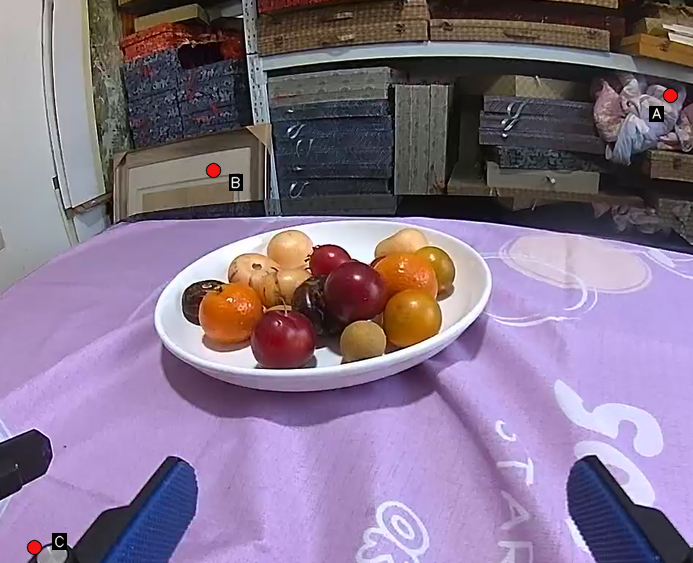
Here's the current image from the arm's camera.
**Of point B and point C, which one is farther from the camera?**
point B

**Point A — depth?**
1011 millimeters

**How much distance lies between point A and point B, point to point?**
1463 millimeters

